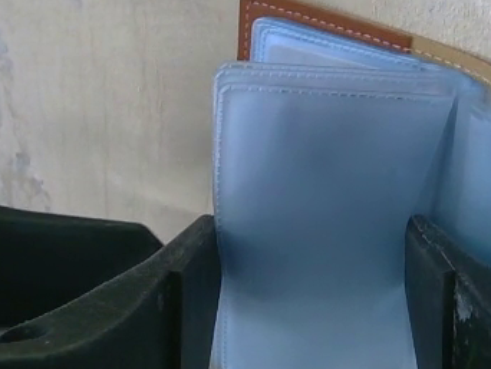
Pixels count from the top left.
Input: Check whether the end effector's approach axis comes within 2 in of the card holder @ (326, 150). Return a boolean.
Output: True
